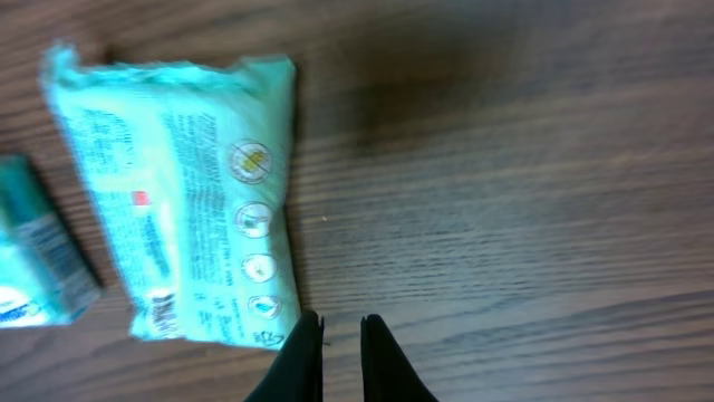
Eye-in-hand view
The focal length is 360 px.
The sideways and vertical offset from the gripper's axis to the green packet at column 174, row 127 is five centimetres left and five centimetres up.
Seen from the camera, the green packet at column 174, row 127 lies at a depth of eleven centimetres.
